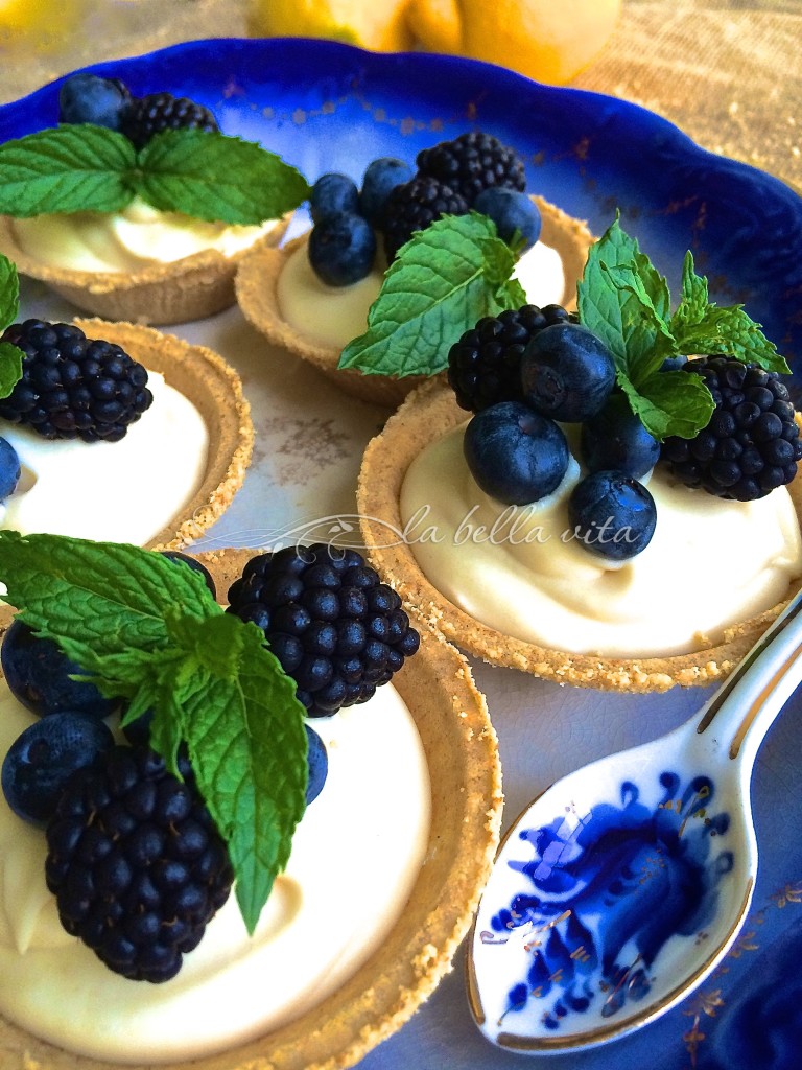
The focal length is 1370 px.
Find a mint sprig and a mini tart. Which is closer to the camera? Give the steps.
Mint sprig: at (663, 334), depth ≈ 21.1 cm
Mini tart: at (328, 356), depth ≈ 25.8 cm
Depths: 21.1 < 25.8
Closer to the camera: mint sprig
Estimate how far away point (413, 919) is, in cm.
18.5
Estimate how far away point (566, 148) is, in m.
0.302
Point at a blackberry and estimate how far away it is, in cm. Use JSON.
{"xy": [135, 863], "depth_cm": 16.3}
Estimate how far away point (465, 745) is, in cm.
19.8
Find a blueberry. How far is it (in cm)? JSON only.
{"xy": [516, 452], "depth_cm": 20.7}
